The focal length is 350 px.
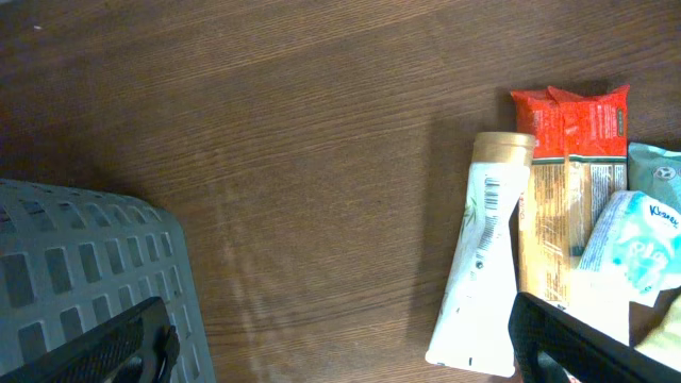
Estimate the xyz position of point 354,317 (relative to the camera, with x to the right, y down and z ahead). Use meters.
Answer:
(0.013, 0.124, 0.342)

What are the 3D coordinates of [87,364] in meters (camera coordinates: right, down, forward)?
(-0.050, 0.034, 0.068)

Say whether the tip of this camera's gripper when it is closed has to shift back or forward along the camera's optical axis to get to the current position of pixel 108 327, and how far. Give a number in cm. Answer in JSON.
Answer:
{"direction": "back", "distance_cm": 2.0}

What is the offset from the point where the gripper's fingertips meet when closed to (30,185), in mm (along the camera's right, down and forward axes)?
(-191, -38, 115)

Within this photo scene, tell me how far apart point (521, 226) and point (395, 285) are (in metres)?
0.128

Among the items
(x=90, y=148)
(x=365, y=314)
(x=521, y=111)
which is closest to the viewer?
(x=521, y=111)

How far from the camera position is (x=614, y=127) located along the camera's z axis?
0.285m

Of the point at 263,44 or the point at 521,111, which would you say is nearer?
the point at 521,111

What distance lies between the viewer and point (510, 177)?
0.280 metres

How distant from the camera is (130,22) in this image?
0.369 meters

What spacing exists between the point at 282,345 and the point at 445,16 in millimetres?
364

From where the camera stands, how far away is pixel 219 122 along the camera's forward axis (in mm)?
358

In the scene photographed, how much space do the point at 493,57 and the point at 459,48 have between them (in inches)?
1.31

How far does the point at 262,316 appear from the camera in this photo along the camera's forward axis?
1.155 feet

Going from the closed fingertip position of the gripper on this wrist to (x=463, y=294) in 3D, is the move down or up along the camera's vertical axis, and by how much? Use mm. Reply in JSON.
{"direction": "down", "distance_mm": 55}

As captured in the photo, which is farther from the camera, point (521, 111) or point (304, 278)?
point (304, 278)

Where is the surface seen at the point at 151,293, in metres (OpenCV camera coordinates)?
(-0.151, 0.080, 0.272)

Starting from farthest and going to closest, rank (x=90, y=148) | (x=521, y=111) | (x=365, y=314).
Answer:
1. (x=90, y=148)
2. (x=365, y=314)
3. (x=521, y=111)

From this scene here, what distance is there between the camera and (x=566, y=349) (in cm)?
7.1

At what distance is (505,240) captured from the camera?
11.50 inches

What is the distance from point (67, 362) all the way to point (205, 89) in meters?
0.340

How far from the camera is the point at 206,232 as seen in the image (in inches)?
14.11

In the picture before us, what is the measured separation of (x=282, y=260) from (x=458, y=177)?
0.628 ft

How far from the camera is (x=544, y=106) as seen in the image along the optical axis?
29.4 centimetres

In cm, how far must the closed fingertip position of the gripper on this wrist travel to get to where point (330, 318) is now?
26.6

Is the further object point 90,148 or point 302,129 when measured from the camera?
point 90,148

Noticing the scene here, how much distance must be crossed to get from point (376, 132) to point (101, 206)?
238 millimetres
